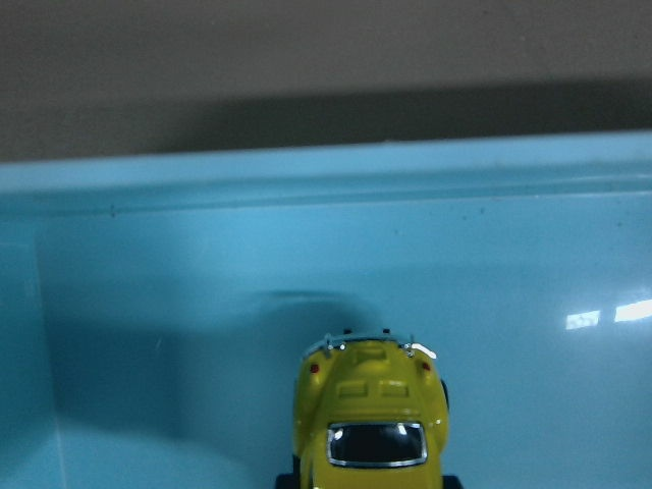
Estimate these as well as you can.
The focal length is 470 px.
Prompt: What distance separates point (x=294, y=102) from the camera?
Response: 0.166 metres, roughly.

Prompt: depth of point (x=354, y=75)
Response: Looks like 0.162 metres.

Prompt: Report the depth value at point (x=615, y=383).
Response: It's roughly 0.172 metres from the lens.

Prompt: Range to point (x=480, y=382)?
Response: The camera is 0.174 metres from point (x=480, y=382).

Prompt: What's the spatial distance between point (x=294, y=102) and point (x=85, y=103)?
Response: Straight line: 0.077 metres.

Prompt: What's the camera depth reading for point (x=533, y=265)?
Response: That's 0.168 metres.

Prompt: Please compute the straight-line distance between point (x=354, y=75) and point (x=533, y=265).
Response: ~0.092 metres

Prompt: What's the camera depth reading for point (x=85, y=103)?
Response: It's about 0.171 metres away.

